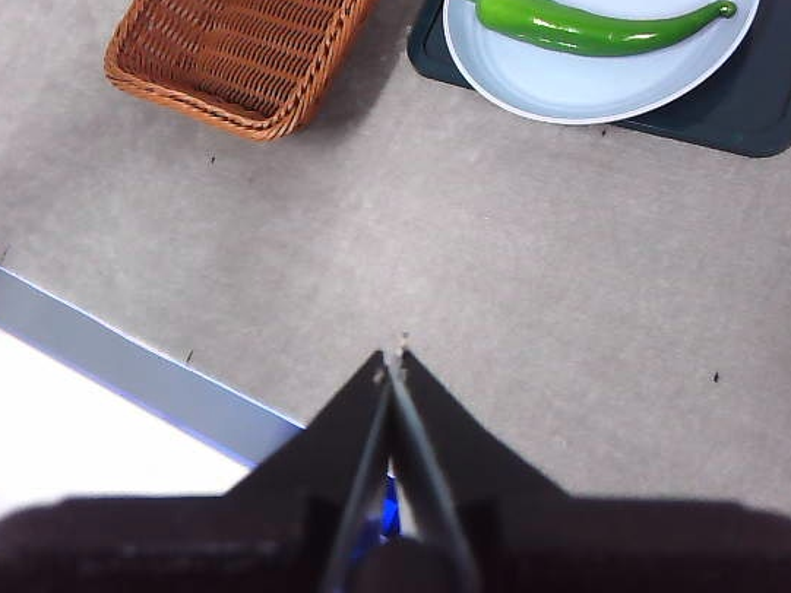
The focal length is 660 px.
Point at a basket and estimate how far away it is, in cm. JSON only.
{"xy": [228, 46], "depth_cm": 55.2}
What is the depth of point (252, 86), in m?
0.53
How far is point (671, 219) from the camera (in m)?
0.41
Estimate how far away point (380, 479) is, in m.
0.11
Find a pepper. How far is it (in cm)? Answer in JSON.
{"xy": [528, 16], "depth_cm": 44.0}
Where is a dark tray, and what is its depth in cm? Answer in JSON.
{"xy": [752, 110], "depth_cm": 40.6}
